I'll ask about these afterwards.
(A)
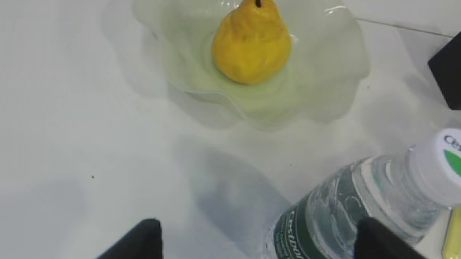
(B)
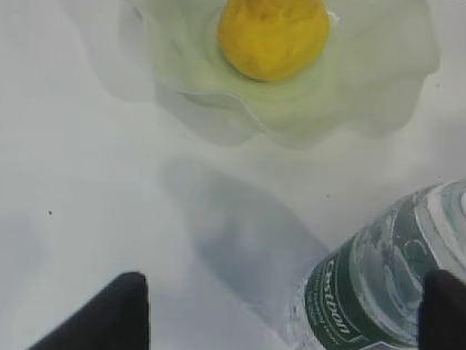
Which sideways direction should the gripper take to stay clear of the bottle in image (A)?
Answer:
left
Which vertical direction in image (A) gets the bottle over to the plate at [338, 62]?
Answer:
up
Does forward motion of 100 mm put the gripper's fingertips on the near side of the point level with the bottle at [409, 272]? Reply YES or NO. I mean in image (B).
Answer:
NO
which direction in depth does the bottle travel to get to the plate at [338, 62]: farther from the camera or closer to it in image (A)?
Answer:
farther
